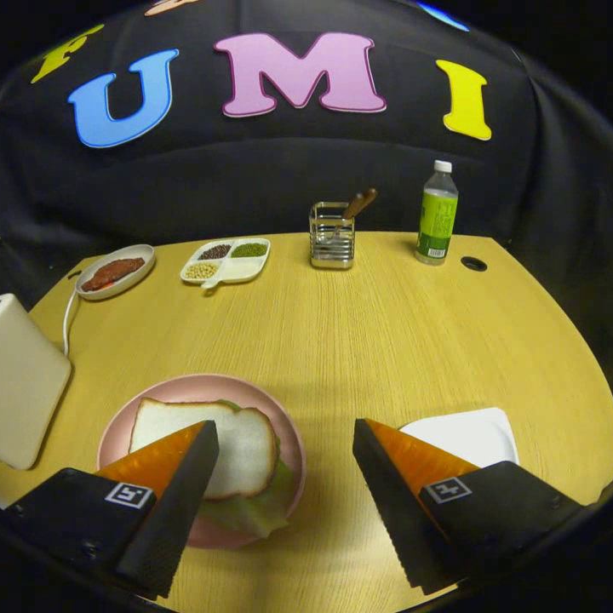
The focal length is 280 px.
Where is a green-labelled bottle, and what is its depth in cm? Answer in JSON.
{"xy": [438, 214], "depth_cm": 38.5}
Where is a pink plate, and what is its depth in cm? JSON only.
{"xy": [179, 394], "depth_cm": 26.6}
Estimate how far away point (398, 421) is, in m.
0.235
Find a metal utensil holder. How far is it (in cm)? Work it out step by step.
Position in the image: (332, 236)
Edges: (309, 235), (355, 235)
Apparent size = 355 − 309 = 46 px
Physical size ≈ 7.6 cm
Distance from the camera = focal length × physical size ÷ apparent size = 280 × 7.6 ÷ 46 = 46.3 cm
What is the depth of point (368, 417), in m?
0.245
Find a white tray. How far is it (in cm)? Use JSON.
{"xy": [471, 433], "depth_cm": 20.0}
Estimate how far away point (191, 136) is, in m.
0.465
